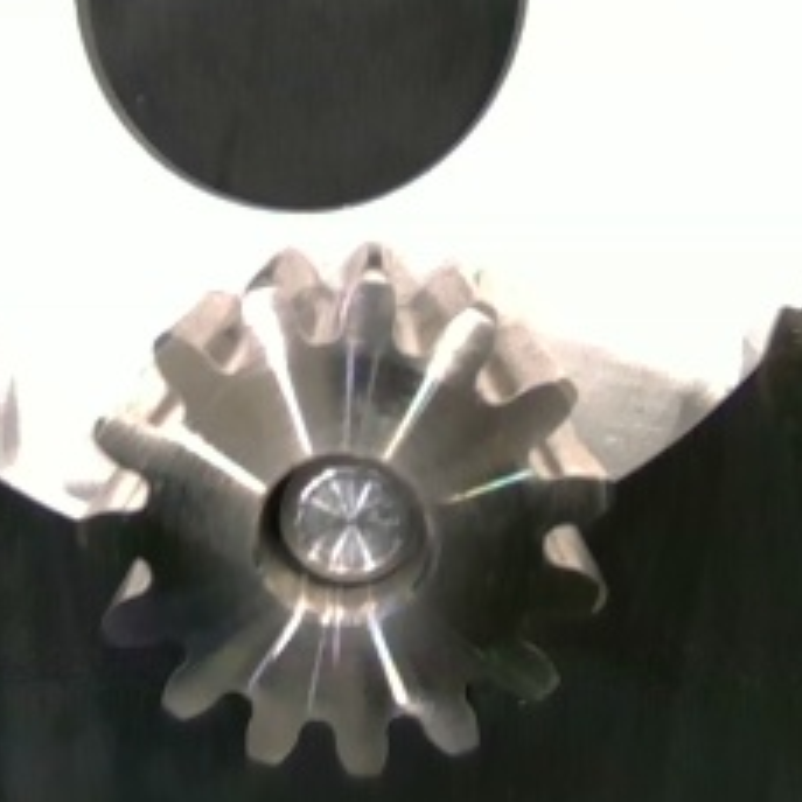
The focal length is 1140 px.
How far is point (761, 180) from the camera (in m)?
0.125
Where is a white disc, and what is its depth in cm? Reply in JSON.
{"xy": [649, 197], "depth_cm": 12.6}
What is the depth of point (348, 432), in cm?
10.3
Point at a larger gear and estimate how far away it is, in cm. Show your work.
Pixel: (351, 495)
Endpoints: (104, 494), (580, 525)
Span in pixels = sqrt((580 - 104)^2 + (525 - 494)^2) = 477 px
Physical span: about 4.5 cm
Depth = focal length * physical span / span in pixels = 1140 * 4.5 / 477 = 10.8 cm
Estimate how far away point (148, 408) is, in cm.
10.6
